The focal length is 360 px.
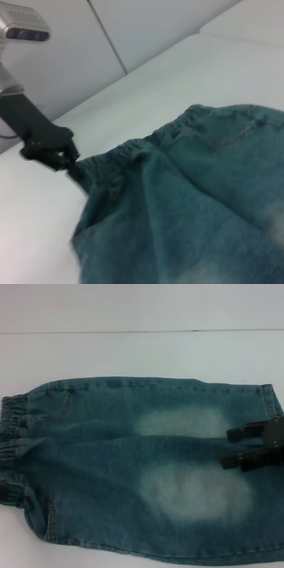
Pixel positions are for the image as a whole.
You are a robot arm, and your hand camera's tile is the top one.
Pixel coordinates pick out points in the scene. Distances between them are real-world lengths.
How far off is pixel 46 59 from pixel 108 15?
0.16m

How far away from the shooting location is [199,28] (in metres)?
0.86

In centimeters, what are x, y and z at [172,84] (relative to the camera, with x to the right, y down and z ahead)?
(5.9, -11.1, 68.9)

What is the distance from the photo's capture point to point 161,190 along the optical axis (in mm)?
422

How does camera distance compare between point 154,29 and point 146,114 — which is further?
point 154,29

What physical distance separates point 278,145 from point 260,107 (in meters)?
0.08

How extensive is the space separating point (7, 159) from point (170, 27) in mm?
470

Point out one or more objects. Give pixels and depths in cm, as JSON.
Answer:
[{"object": "slightly raised fabric", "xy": [213, 195], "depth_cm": 38.9}]

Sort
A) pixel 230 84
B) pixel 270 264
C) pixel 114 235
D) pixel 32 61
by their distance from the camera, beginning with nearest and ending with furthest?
pixel 270 264 → pixel 114 235 → pixel 230 84 → pixel 32 61

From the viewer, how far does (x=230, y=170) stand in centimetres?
40.4

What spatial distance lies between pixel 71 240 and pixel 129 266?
0.330 ft

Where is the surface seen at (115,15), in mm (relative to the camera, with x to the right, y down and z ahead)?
(-57, -273, 778)

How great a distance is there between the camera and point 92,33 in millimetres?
777

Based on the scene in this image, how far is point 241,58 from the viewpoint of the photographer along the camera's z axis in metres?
0.64

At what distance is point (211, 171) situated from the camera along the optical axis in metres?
0.42

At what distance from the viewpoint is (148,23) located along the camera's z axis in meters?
0.81

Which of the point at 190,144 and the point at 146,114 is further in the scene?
the point at 146,114

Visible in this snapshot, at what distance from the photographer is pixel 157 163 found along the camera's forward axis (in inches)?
18.09
